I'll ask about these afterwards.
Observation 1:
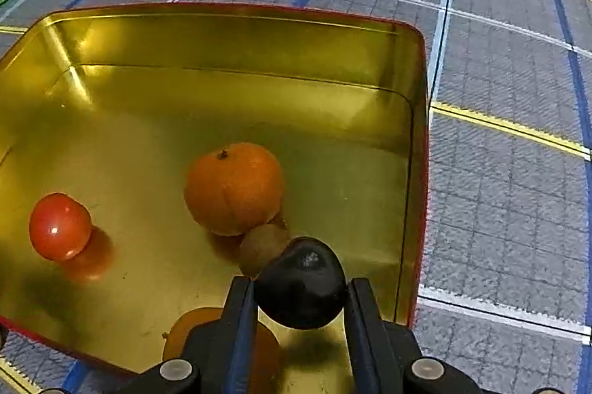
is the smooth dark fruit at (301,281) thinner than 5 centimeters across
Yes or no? yes
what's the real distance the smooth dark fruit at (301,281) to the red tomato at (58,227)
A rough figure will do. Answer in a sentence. It's about 12 centimeters.
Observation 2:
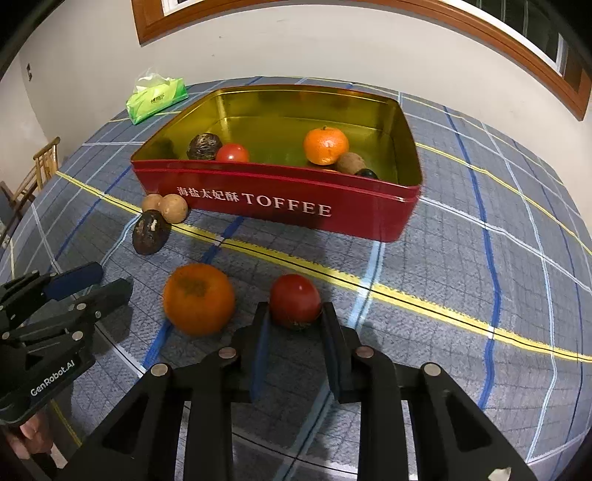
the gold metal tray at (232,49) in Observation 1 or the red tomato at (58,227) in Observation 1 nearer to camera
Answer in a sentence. The red tomato is nearer.
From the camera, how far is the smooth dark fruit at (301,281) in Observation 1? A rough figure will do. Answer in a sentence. It's 11 centimeters away.
